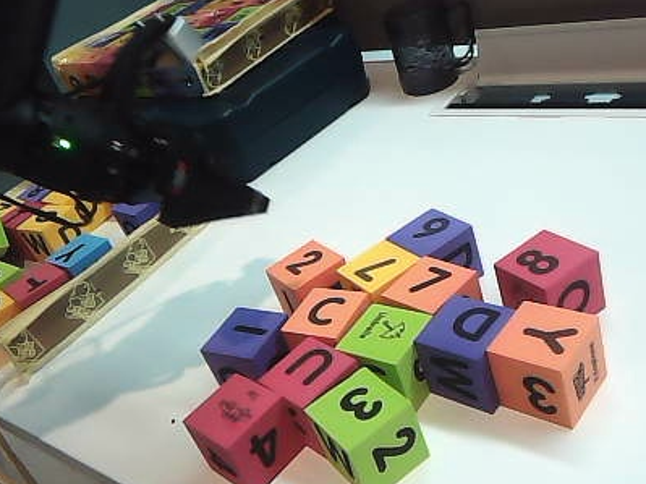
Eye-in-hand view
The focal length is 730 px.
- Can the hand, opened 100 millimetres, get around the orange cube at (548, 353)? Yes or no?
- yes
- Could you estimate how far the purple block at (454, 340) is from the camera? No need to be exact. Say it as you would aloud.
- four hundred seventy-three millimetres
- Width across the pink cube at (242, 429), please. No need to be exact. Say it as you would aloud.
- sixty-seven millimetres
